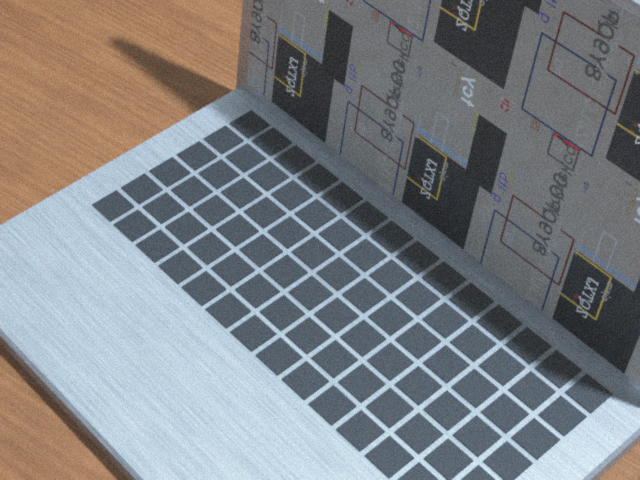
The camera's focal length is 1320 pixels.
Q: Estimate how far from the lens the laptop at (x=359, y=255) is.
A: around 68.0 cm
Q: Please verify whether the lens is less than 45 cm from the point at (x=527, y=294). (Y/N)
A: N
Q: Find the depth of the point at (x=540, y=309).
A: around 65.0 cm
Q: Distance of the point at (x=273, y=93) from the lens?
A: around 74.1 cm
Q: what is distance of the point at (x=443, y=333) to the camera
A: around 64.7 cm
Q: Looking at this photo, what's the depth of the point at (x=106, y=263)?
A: around 67.5 cm
